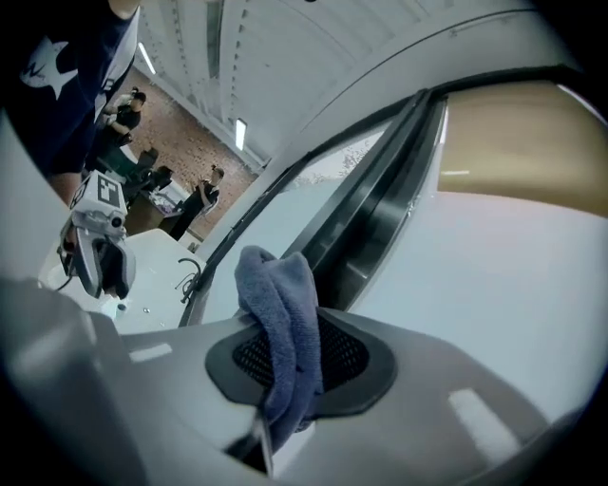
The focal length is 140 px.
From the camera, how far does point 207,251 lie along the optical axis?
220.7 cm

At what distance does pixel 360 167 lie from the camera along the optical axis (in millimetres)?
352

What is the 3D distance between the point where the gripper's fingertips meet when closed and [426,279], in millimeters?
168

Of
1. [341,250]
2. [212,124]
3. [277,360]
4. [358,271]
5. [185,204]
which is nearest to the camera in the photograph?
[277,360]

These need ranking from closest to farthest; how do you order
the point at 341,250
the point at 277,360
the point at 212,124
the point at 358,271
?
the point at 277,360, the point at 358,271, the point at 341,250, the point at 212,124

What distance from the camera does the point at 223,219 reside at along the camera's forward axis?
234.3 cm

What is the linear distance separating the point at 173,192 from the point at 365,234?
405.5 cm

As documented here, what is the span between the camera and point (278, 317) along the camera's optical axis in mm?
78

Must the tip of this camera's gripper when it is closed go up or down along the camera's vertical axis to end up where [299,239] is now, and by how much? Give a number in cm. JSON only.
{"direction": "up", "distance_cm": 5.1}

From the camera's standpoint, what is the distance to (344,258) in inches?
10.32

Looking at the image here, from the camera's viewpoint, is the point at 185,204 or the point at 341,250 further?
the point at 185,204

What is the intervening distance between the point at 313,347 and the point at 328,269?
0.601 feet

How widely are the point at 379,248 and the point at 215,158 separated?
14.345 ft

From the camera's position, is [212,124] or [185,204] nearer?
[185,204]

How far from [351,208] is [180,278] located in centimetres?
182.8

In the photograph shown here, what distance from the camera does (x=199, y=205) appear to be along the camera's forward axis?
2.084m

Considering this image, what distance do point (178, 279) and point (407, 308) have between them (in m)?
1.915

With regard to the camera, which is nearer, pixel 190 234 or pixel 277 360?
pixel 277 360

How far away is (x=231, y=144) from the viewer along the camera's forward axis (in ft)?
10.122

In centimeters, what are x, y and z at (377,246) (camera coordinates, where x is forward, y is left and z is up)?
(22.6, -12.4, -1.3)

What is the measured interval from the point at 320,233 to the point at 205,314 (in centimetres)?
101.2

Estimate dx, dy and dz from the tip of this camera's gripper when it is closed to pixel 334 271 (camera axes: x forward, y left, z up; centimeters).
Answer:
(15.4, -6.4, -0.7)

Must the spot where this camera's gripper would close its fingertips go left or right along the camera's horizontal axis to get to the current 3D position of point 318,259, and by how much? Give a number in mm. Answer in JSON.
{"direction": "right", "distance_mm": 33}

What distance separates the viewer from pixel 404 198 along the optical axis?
235 mm

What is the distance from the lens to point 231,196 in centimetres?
344.5

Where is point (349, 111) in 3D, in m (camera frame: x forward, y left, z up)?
(1.025, -0.412, 1.167)

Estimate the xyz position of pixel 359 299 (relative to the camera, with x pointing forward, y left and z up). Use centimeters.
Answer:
(19.7, -8.3, -9.1)
